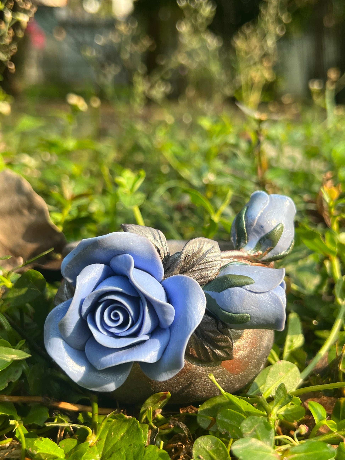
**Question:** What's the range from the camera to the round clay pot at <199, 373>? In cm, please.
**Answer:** I'd estimate 21 cm.

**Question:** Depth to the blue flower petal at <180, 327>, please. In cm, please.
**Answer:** 20 cm, roughly.

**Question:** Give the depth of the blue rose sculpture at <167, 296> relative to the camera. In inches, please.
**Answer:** The camera is 8 in from the blue rose sculpture at <167, 296>.

